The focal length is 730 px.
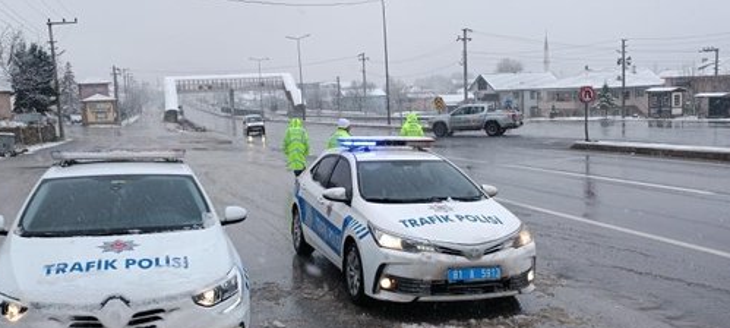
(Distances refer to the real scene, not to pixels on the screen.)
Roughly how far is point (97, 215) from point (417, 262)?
2523 mm

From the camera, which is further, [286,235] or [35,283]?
[286,235]

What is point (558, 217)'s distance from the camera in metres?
11.0

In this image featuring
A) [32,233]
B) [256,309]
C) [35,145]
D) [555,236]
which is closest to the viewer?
[32,233]

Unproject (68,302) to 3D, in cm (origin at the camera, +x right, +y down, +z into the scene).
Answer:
(-171, 80, 422)

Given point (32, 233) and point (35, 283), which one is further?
point (32, 233)

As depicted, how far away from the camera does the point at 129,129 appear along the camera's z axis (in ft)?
225

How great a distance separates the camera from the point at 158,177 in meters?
6.24

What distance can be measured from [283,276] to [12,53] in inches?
2816

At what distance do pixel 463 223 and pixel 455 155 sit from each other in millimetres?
18630

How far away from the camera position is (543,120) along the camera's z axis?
2485 inches

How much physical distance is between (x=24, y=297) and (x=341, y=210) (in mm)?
3330

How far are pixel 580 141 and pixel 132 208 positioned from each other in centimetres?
2536

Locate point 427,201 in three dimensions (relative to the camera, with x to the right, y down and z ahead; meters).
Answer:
(0.60, 0.36, 6.92)

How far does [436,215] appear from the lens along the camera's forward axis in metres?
6.41

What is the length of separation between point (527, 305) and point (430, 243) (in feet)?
3.74

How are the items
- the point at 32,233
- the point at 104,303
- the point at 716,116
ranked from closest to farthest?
the point at 104,303, the point at 32,233, the point at 716,116

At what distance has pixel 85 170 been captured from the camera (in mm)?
6358

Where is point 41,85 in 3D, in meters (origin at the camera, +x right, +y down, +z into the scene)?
(-25.67, -6.20, 58.61)

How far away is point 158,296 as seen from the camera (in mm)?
4326

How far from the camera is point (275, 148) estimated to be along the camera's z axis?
31.9m

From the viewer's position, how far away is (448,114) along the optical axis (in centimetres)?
3872

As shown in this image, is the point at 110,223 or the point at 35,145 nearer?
the point at 110,223
